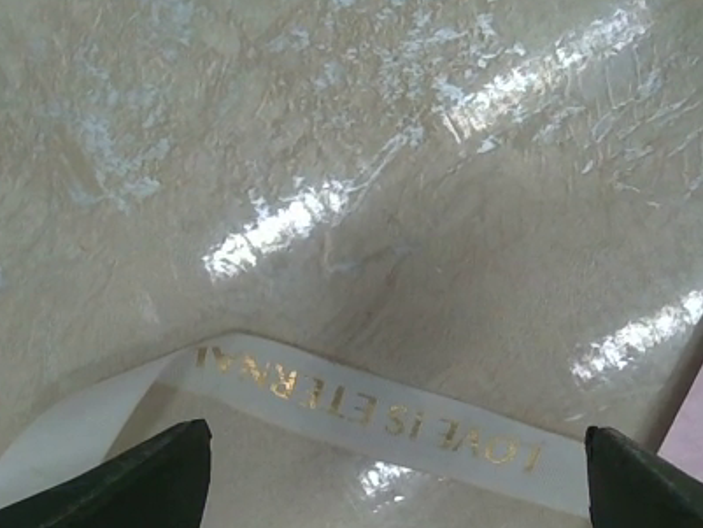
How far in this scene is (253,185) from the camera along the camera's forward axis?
21.0 centimetres

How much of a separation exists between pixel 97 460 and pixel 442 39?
155 millimetres

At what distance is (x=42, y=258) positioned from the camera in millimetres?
221

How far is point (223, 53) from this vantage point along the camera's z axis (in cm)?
20.7

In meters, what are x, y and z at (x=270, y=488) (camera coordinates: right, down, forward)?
(-0.026, 0.073, 0.220)

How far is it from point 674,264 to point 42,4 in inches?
7.79

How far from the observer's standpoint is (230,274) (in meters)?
0.214

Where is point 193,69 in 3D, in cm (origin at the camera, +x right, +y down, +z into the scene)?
(-4.5, -5.5, 20.8)

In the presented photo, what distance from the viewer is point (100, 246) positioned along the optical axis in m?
0.218

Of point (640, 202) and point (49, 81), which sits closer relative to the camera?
point (640, 202)

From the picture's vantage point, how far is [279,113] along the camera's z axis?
206mm

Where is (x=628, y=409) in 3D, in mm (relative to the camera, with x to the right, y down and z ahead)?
(86, 45, 202)

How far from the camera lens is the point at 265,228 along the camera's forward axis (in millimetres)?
211

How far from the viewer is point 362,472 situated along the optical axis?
0.707 feet

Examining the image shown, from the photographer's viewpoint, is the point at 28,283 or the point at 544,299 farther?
the point at 28,283

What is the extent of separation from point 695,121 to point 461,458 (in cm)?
12.3

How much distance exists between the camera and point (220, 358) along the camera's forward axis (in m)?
0.216

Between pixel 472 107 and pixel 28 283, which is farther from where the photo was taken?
pixel 28 283

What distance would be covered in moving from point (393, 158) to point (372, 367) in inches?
2.49

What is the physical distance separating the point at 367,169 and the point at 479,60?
1.75 inches

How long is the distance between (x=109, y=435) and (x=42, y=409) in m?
0.040
